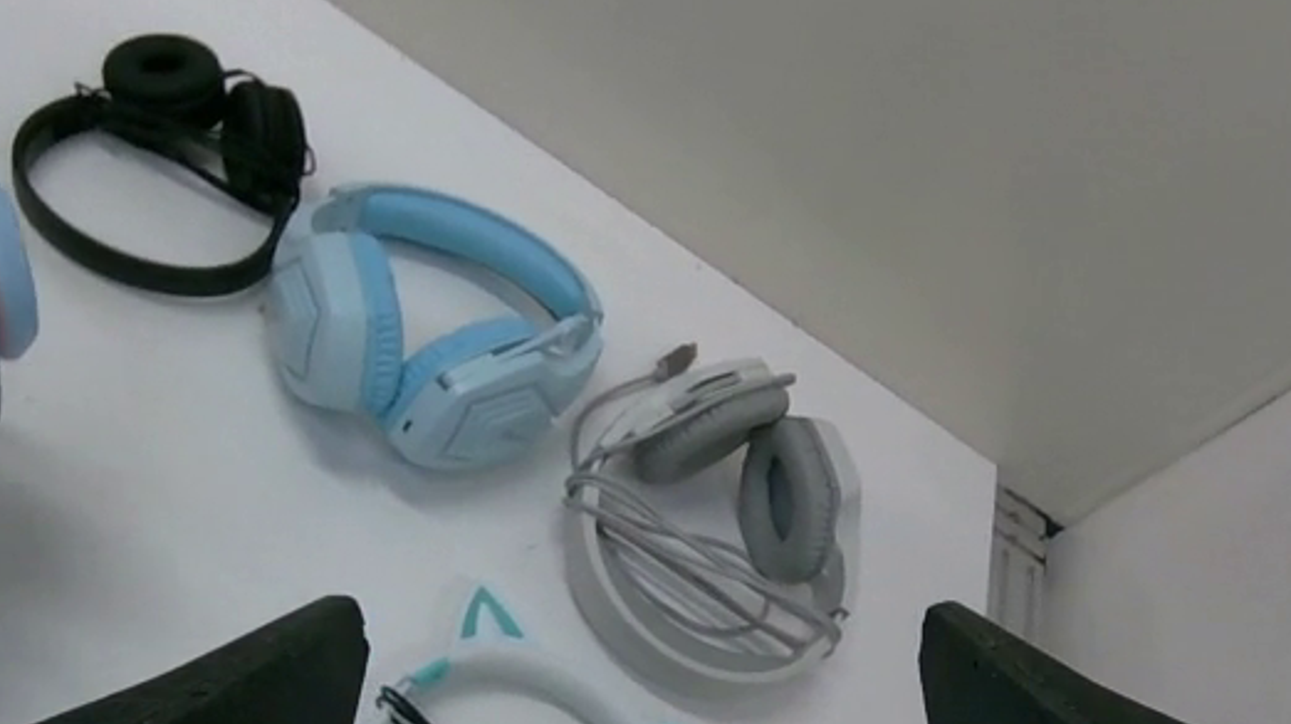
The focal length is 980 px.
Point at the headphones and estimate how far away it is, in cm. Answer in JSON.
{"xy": [463, 406], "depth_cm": 52.2}
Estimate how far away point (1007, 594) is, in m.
0.834
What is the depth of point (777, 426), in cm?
64.5
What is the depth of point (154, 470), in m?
0.499
